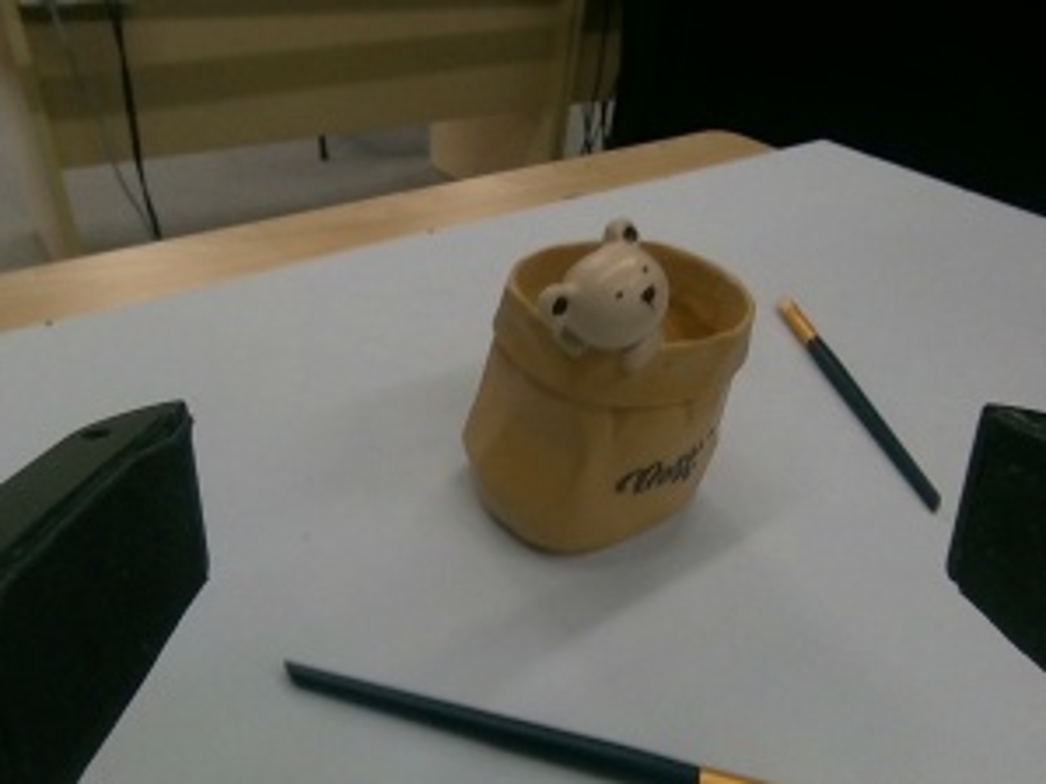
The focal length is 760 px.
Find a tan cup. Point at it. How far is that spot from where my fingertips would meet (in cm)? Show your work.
Where the fingertips would meet: at (564, 433), depth ≈ 11.2 cm
Tan cup: at (606, 404), depth ≈ 21.0 cm
Forward = object depth - fingertip depth = 21.0 - 11.2 = 9.8 cm
Right of the fingertips ≈ 2.0 cm
Down from the fingertips ≈ -0.6 cm
Total distance = √(forward² + right² + down²) = √(9.8² + 2.0² + (-0.6)²) = 10.0 cm
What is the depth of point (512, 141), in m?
2.067
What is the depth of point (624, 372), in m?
0.204
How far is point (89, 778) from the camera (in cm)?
18.0
